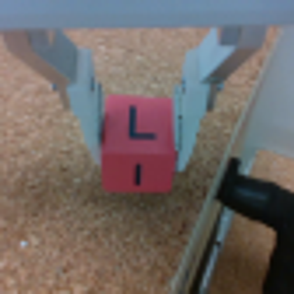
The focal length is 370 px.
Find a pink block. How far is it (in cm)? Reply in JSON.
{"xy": [138, 152], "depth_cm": 17.2}
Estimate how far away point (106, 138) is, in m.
0.174
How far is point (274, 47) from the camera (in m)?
0.290
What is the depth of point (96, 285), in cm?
17.8
